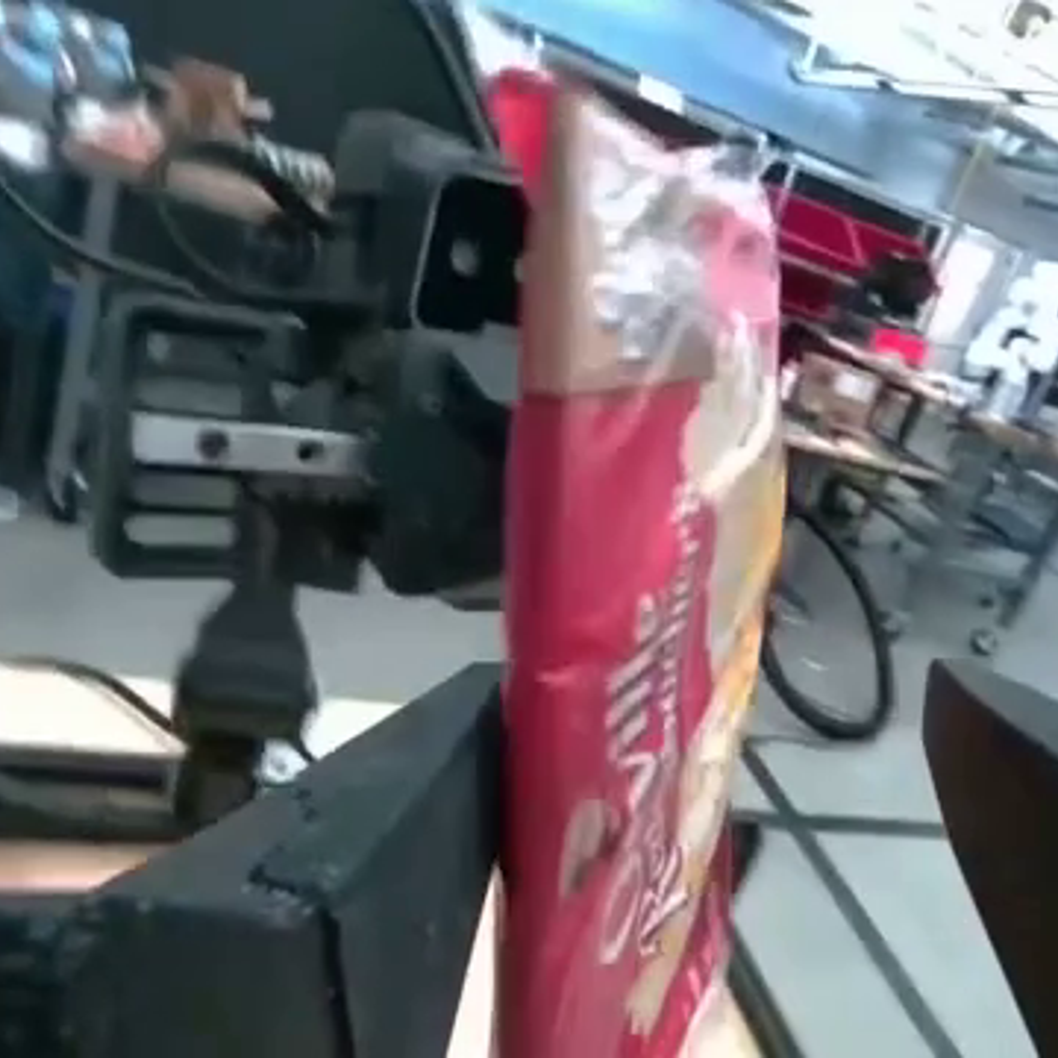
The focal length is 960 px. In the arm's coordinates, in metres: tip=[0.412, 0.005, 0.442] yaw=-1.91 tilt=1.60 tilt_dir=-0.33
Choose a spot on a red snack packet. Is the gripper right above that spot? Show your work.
Red snack packet: at (648, 471)
Spot straight below the gripper: (693, 743)
Error right in the image ≈ -0.015 m
Error up in the image ≈ -0.006 m (as if seen from straight overhead; perspective puts the point's pixel above the landing spot)
Image right, in the arm's axes = (cos(yaw), sin(yaw)) = (cos(-1.91), sin(-1.91)) = (-0.333, -0.943)
Image up, in the arm's axes = (-sin(yaw), cos(yaw)) = (0.943, -0.333)
Move = error right × image right + error up × image up = -0.015 × (-0.333, -0.943) + (-0.006) × (0.943, -0.333) = (-0.001, 0.016) m
Target = tip + move = (0.412, 0.005) + (-0.001, 0.016) = (0.411, 0.021) m
Distance to move = √((-0.001)² + 0.016²) = 0.016 m
Lined up (within 0.02 m)? 0.016 < 0.02, so yes
